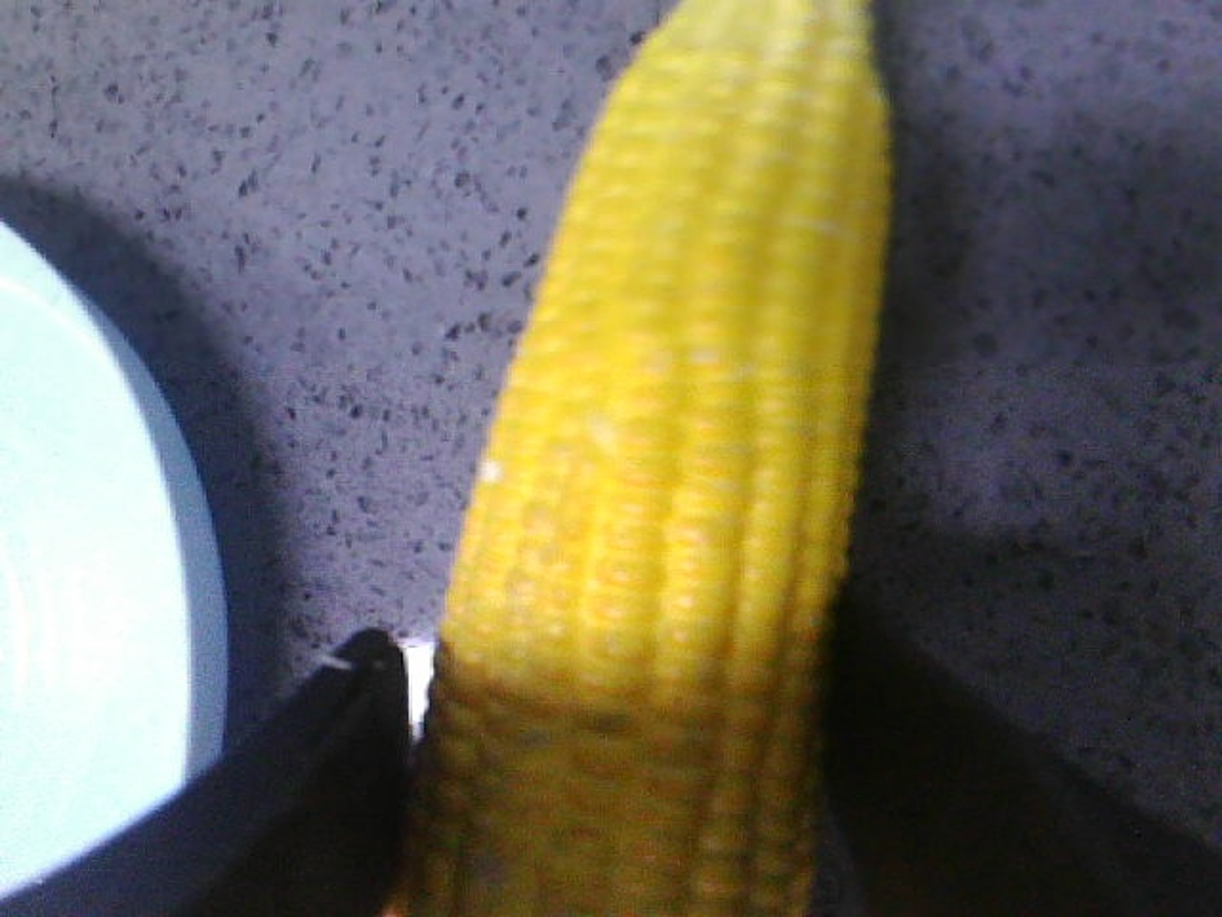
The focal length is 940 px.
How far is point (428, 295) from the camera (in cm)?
16.3
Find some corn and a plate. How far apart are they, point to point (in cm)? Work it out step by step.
Corn: pixel (621, 746), depth ≈ 9.4 cm
Plate: pixel (111, 597), depth ≈ 17.0 cm
Gap in the image plane ≈ 9.0 cm
Depth gap = 17.0 - 9.4 = 7.6 cm
Total distance = sqrt(gap in the image plane^2 + depth gap^2) = sqrt(9.0^2 + 7.6^2) = 11.8 cm
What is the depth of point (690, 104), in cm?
11.3
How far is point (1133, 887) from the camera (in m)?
0.061
